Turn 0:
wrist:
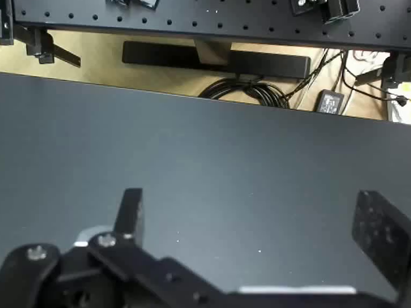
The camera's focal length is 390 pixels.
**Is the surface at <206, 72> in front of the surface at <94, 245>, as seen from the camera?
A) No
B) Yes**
A) No

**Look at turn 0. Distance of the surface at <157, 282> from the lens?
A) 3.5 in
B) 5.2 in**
A) 3.5 in

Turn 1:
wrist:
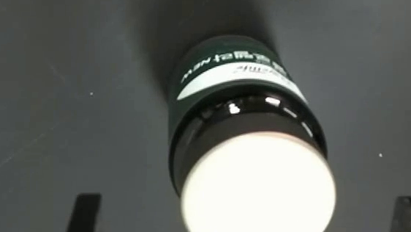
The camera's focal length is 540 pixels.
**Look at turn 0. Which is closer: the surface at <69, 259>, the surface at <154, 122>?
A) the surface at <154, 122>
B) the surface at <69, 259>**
B) the surface at <69, 259>

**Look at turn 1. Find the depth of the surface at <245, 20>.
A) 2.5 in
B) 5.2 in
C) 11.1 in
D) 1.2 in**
C) 11.1 in

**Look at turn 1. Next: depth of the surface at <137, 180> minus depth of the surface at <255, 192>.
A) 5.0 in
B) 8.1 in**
A) 5.0 in

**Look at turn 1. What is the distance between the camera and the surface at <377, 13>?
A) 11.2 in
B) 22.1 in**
A) 11.2 in

